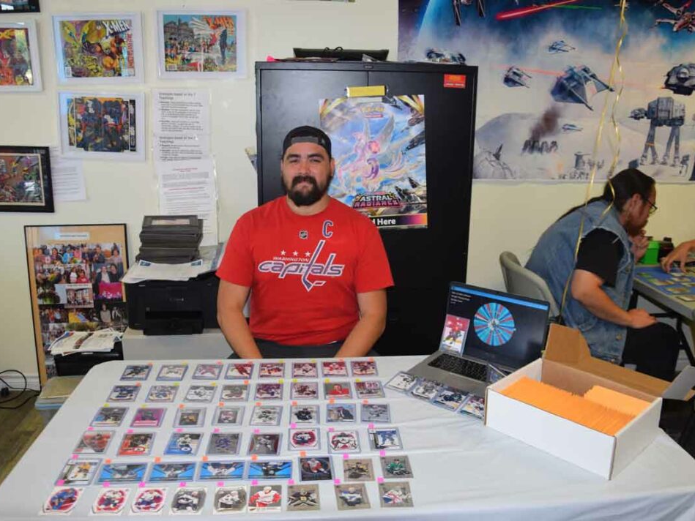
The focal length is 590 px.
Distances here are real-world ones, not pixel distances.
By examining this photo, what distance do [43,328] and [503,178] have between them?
2536 millimetres

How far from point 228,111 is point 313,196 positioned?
93cm

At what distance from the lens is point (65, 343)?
2647mm

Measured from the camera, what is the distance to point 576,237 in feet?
7.82

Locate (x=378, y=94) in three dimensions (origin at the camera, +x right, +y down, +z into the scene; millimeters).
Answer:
(137, -723, 2552)

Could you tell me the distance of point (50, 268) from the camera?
9.84 feet

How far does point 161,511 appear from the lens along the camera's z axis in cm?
112

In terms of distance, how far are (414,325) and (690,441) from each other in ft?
4.35

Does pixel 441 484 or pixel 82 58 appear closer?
pixel 441 484

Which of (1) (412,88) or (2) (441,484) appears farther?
(1) (412,88)

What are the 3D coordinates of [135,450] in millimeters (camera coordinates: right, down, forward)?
(-471, 423, 1306)

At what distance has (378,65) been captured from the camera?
252 centimetres

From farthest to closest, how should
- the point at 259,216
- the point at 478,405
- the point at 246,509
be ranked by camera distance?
the point at 259,216, the point at 478,405, the point at 246,509

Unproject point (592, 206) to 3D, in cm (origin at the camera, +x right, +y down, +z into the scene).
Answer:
(102, -22, 242)

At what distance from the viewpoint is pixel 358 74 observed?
2.53 m

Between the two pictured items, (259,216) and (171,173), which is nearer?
(259,216)

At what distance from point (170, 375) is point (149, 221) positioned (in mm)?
1333

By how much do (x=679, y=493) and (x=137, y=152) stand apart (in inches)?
103

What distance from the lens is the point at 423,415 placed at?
4.80ft

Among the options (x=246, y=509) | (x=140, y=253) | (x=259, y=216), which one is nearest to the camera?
(x=246, y=509)

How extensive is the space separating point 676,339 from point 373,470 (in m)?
1.90

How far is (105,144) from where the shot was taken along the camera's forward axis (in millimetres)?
2887

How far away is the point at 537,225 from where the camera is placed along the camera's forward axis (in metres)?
3.17
